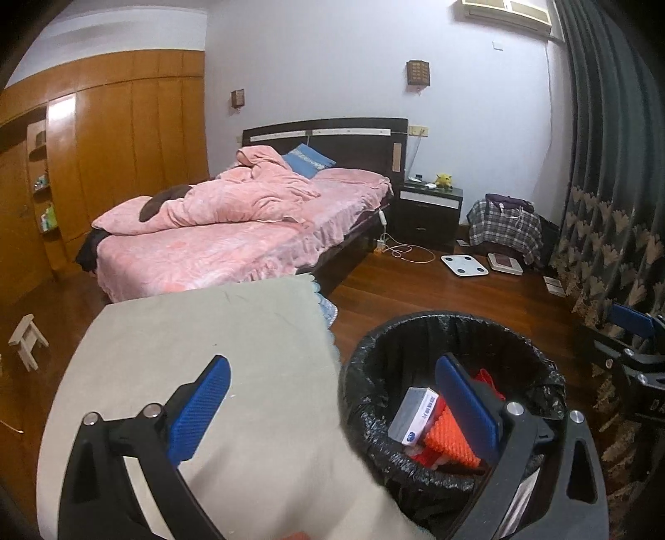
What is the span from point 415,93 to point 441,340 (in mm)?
2195

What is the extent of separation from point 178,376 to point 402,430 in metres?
0.378

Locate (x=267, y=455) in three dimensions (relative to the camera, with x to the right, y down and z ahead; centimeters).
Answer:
(-7.7, 20.5, 24.5)

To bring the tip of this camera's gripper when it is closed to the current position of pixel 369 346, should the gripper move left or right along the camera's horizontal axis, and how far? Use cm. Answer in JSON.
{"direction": "right", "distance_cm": 5.6}

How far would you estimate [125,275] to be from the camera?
80.5 cm

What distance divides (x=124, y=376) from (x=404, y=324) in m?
0.515

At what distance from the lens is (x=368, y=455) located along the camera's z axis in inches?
9.13

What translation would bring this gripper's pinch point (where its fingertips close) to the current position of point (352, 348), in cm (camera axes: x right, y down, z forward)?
(8.7, 25.1, 95.7)

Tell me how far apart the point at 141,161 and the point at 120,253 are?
2.311m

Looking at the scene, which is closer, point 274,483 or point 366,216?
point 274,483

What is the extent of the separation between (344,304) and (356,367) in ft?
3.337

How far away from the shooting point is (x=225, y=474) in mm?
216

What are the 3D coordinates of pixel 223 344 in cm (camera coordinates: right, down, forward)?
(-19.1, 10.6, 40.7)

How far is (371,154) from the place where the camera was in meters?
2.071

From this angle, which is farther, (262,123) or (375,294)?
(262,123)

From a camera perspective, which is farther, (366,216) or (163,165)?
(163,165)

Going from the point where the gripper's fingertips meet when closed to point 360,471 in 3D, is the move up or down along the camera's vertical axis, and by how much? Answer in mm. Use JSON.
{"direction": "down", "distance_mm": 177}

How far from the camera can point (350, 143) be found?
211.4 centimetres

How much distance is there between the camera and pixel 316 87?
2.007 metres

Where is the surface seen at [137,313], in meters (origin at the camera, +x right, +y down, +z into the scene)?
(-0.459, 0.071, 0.469)

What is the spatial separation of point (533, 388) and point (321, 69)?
282.2 cm

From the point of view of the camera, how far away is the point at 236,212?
108.7cm

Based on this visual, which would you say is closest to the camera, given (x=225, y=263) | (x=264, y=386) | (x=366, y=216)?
(x=264, y=386)

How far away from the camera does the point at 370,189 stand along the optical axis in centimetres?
175.6

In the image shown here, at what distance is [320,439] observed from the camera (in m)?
0.268

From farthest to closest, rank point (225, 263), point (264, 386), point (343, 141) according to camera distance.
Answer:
point (343, 141)
point (225, 263)
point (264, 386)

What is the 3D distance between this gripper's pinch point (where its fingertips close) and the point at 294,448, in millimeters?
211
